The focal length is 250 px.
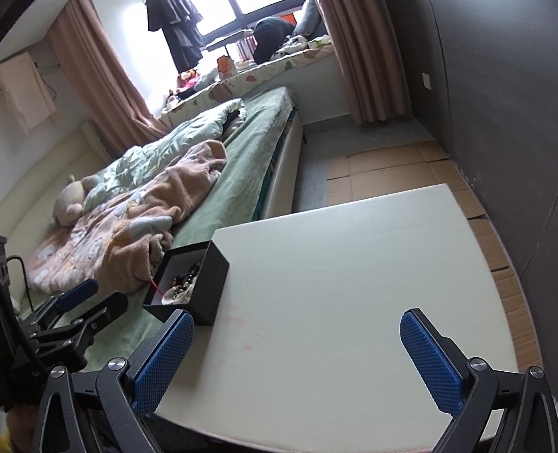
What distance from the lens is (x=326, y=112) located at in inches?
65.89

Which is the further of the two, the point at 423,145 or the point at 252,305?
the point at 423,145

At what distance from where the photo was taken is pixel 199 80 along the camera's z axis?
2042 mm

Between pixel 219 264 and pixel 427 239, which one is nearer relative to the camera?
pixel 427 239

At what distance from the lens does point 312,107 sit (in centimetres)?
166.3

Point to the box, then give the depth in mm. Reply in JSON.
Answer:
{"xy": [208, 286], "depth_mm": 334}

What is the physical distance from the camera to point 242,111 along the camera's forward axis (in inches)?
44.49

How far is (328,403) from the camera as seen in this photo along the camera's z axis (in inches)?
7.58

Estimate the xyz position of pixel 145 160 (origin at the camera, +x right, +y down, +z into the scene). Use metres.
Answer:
(-0.689, -0.346, 1.110)

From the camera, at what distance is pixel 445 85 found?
30.64 inches

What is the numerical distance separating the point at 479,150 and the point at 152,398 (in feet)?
3.49

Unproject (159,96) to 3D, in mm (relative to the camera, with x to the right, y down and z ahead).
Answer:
(-1166, -1263, 1951)

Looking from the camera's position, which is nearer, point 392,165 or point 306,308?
point 306,308

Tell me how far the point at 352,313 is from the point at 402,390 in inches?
4.20

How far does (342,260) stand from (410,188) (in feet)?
2.82

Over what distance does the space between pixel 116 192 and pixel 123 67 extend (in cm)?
134.8

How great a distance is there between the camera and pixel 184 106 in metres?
1.76

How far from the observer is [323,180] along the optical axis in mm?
1287
